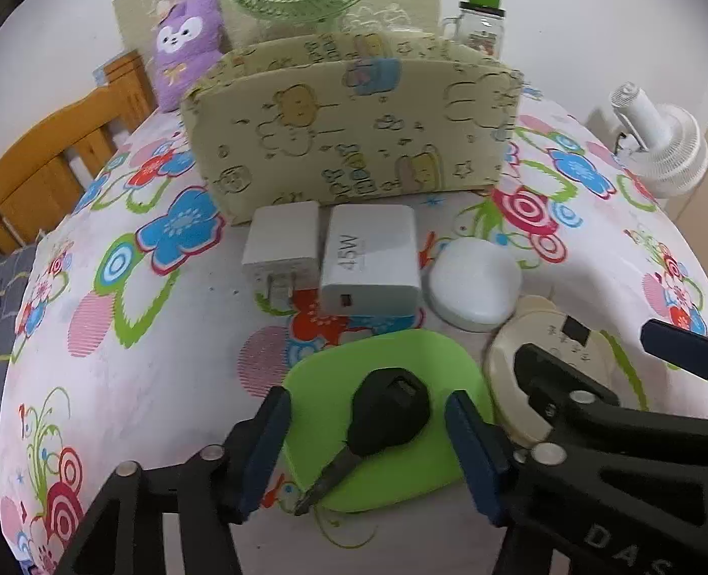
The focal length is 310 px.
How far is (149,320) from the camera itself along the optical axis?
0.162 m

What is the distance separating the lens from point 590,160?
0.846ft

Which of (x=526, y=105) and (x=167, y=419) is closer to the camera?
(x=167, y=419)

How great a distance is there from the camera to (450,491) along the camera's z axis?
0.342 feet

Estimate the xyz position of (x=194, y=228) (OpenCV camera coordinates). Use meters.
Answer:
(-0.118, -0.045, 0.206)

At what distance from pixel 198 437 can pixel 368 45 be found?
323mm

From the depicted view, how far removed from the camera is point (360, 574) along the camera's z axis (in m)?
0.085

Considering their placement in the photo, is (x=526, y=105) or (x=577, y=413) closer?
(x=577, y=413)

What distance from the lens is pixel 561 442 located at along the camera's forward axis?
0.058m

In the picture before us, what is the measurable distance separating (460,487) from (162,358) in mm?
165

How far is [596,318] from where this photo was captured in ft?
0.477

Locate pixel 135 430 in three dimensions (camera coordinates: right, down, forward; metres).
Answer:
(-0.119, 0.073, 0.123)

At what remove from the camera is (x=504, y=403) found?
0.118 metres

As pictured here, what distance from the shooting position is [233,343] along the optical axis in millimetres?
151

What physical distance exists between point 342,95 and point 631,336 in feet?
0.722

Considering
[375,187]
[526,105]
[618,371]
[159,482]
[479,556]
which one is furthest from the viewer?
[526,105]

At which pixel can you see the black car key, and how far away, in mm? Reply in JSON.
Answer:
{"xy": [388, 416], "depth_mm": 111}

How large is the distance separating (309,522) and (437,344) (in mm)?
98
